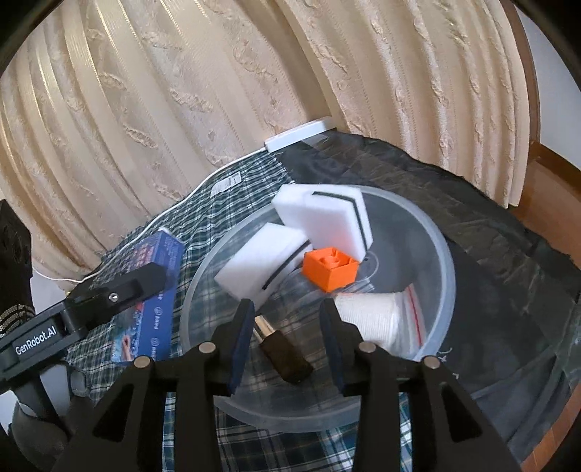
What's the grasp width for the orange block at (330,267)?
1.8 inches or so.
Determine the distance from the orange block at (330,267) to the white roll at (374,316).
Around 2.2 inches.
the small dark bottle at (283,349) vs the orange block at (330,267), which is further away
It would be the orange block.
